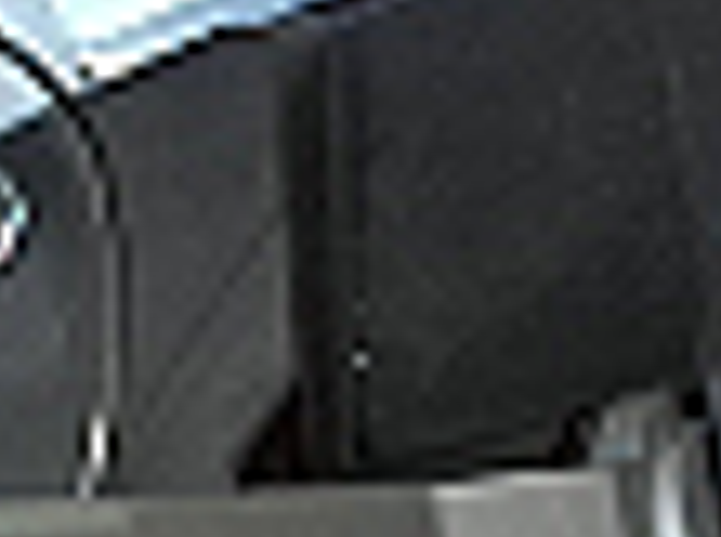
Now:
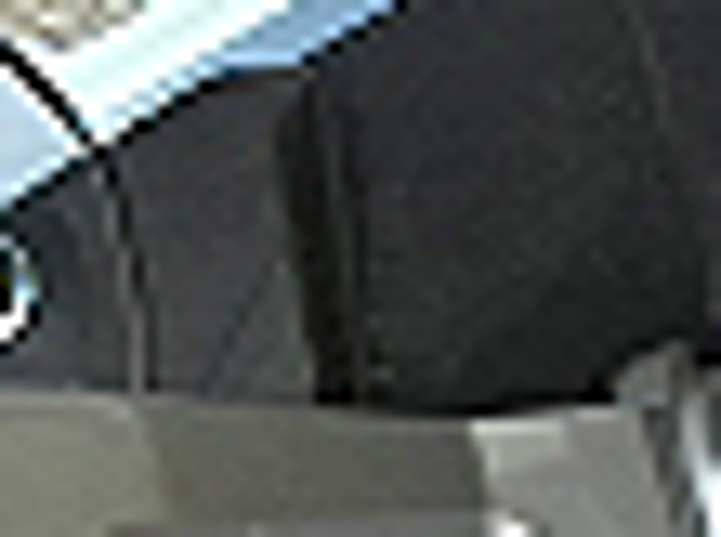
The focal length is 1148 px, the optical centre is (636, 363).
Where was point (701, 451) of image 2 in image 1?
[670, 507]
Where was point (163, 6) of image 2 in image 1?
out of view
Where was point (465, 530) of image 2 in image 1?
out of view
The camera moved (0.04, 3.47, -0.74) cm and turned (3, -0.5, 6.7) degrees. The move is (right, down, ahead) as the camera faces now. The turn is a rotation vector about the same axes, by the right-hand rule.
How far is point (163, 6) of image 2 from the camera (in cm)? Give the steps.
Match in image 1: out of view, so can't triangulate
Depth by eye ≈ 82.0 cm
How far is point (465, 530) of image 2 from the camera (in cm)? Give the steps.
Match in image 1: out of view, so can't triangulate
Depth by eye ≈ 26.1 cm
